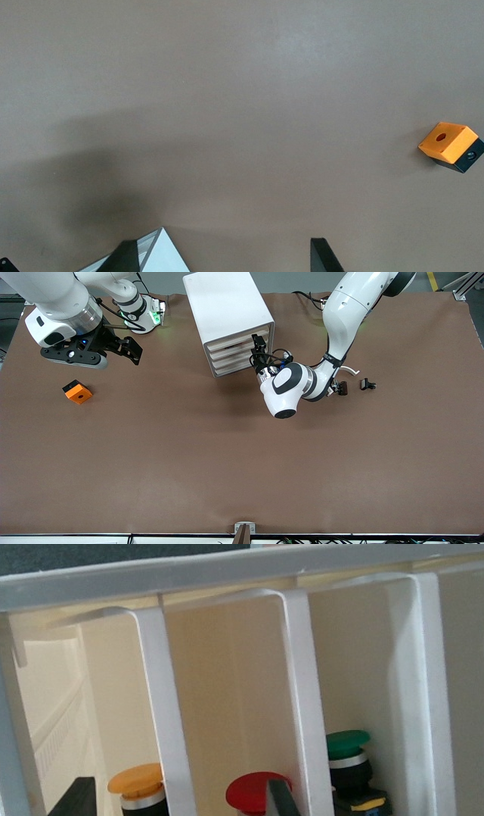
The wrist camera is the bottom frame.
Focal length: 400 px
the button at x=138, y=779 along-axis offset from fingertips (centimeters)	6.5
